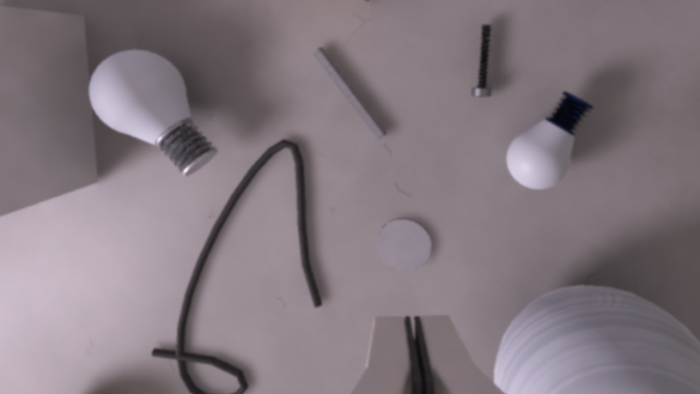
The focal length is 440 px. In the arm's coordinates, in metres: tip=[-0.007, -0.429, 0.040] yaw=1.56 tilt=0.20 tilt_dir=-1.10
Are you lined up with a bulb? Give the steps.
Bulb: at (547, 146)
Where the gripper would land: (424, 248)
Gap right in the picture: about 0.042 m
Gap up in the picture: about 0.047 m
Picture right, in the arm's axes = (cos(yaw), sin(yaw)) = (cos(1.56), sin(1.56)) = (0.011, 1.000)
Picture up, in the arm's axes = (-sin(yaw), cos(yaw)) = (-1.000, 0.011)
Move = gap right * picture right + gap up * picture up = 0.042 * (0.011, 1.000) + 0.047 * (-1.000, 0.011) = (-0.047, 0.043) m
Goal = tip + move = (-0.007, -0.429) + (-0.047, 0.043) = (-0.054, -0.386) m
Length of the move = sqrt((-0.047)^2 + 0.043^2) = 0.064 m
Lined up (within 0.02 m)? 0.064 >= 0.02, so no
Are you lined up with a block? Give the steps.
Block: at (14, 109)
Where the gripper would land: (424, 248)
Gap right in the picture: about -0.153 m
Gap up in the picture: about 0.062 m
Picture right, in the arm's axes = (cos(yaw), sin(yaw)) = (cos(1.56), sin(1.56)) = (0.011, 1.000)
Picture up, in the arm's axes = (-sin(yaw), cos(yaw)) = (-1.000, 0.011)
Move = gap right * picture right + gap up * picture up = -0.153 * (0.011, 1.000) + 0.062 * (-1.000, 0.011) = (-0.064, -0.152) m
Goal = tip + move = (-0.007, -0.429) + (-0.064, -0.152) = (-0.071, -0.581) m
Length of the move = sqrt((-0.064)^2 + (-0.152)^2) = 0.165 m
Lined up (within 0.02 m)? 0.165 >= 0.02, so no
